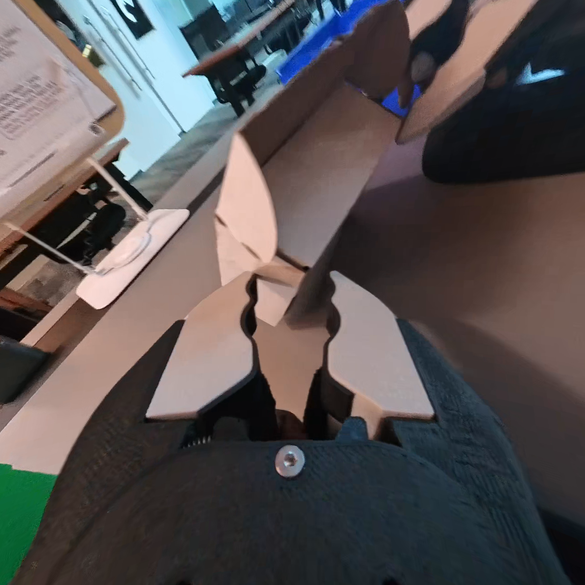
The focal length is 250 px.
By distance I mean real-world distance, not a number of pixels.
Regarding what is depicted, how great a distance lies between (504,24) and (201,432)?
0.25 meters

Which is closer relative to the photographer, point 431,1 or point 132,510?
point 132,510

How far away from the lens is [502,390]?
0.441ft

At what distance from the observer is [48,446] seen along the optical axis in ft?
0.84

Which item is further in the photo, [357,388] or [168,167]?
[168,167]

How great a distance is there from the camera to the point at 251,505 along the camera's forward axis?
0.04 metres

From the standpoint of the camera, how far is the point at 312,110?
13.9 centimetres

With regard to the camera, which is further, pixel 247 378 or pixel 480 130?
pixel 480 130

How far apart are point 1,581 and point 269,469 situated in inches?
7.21

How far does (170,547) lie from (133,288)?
413 mm

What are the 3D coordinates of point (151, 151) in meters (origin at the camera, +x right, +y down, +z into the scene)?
(-2.333, -2.333, 4.064)

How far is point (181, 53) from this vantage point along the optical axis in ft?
13.64

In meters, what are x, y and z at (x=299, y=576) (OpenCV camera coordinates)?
(0.001, 0.042, 0.037)

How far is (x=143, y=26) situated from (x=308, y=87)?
5.75 meters

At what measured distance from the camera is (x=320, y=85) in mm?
132

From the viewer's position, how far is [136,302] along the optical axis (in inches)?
13.91

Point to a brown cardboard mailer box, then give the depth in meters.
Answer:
(303, 177), 0.135 meters

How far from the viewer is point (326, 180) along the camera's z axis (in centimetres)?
14.1
